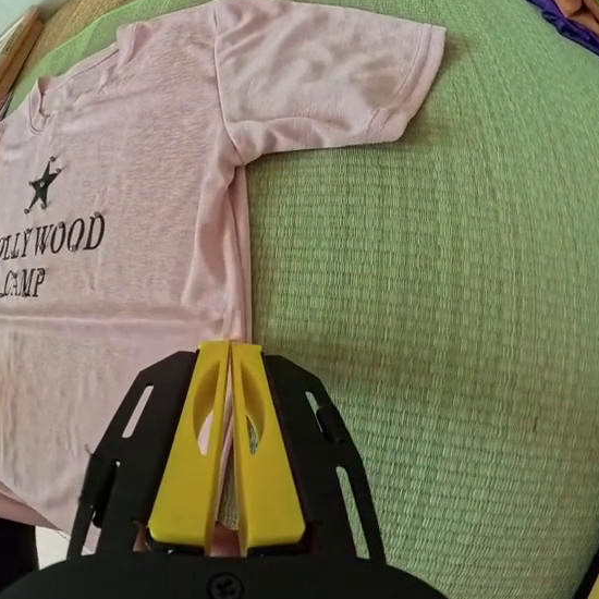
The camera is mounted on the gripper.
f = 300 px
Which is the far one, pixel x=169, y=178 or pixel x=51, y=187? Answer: pixel x=51, y=187
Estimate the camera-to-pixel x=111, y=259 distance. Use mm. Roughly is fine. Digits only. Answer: 209
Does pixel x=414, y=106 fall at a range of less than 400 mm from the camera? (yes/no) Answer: Yes
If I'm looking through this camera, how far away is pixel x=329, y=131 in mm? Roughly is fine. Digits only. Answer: 177
